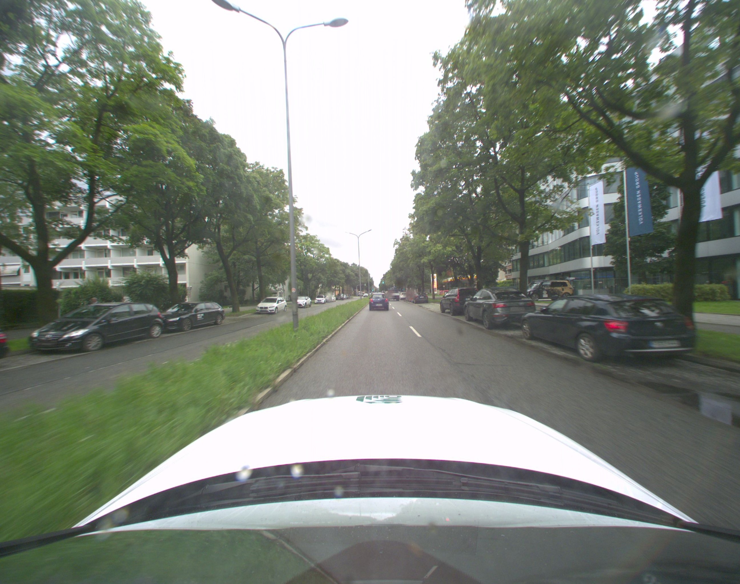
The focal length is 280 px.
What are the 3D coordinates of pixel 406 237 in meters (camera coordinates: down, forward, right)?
(-8.64, 45.49, 5.08)

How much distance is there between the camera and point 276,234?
85.6 ft

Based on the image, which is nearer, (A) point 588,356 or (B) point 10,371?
(A) point 588,356

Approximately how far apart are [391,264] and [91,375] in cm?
5588

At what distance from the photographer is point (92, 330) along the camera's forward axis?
9.49 m

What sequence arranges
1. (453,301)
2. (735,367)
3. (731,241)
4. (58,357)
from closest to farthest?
(735,367) → (58,357) → (453,301) → (731,241)

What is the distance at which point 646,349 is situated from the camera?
534 centimetres

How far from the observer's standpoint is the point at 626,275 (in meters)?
23.1

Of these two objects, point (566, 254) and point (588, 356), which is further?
point (566, 254)

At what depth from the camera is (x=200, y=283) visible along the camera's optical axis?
36555 mm

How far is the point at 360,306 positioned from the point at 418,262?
18.5 meters

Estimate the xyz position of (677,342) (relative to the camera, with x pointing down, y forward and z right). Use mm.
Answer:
(979, 5289, 5772)

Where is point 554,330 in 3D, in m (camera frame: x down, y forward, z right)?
(1.04, 7.35, 4.77)

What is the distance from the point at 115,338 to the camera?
33.6ft

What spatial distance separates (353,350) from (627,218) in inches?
924

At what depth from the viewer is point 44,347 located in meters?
8.98

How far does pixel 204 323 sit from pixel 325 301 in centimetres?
3463

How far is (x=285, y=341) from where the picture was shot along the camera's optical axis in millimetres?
6298

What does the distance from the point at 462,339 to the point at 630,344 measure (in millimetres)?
4213

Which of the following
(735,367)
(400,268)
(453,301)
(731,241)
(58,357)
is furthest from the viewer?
(400,268)

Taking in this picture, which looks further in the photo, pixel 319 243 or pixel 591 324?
pixel 319 243

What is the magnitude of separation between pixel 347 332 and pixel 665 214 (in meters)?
27.2

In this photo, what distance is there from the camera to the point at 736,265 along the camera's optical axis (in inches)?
774
